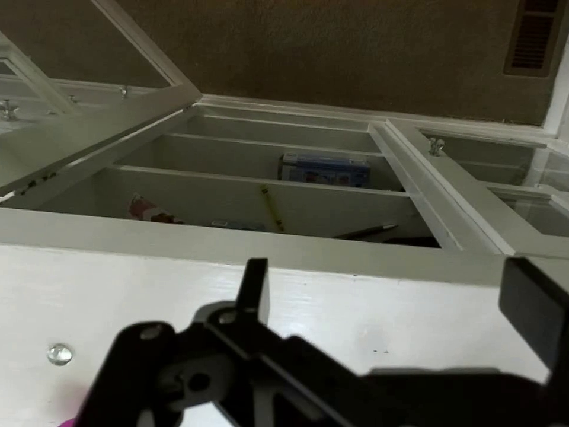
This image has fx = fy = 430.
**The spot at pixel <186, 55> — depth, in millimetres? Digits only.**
1340

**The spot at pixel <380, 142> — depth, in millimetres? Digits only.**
1028

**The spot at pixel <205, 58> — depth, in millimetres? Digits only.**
1340

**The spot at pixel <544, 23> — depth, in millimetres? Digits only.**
1242

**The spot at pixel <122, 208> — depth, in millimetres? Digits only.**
740

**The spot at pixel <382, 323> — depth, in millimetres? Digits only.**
351

